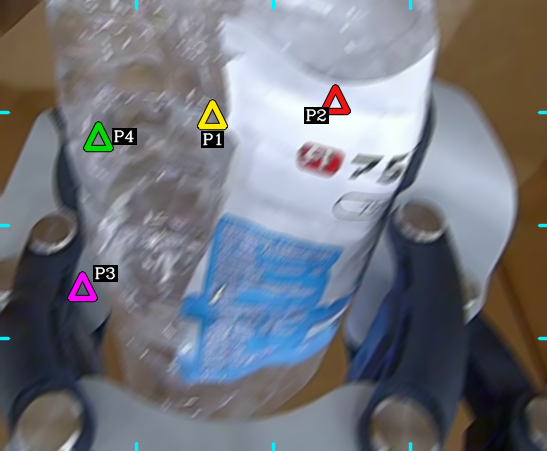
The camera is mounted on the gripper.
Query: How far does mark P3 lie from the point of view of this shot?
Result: Mark P3 has a depth from the camera of 3.4 inches.
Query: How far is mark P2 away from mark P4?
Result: The actual distance between mark P2 and mark P4 is close to 1.8 inches.
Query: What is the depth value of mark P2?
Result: The distance between the lens and mark P2 is 2.8 inches.
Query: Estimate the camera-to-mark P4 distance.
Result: The depth of mark P4 is 3.5 inches.
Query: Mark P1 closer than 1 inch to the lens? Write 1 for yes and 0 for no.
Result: 0
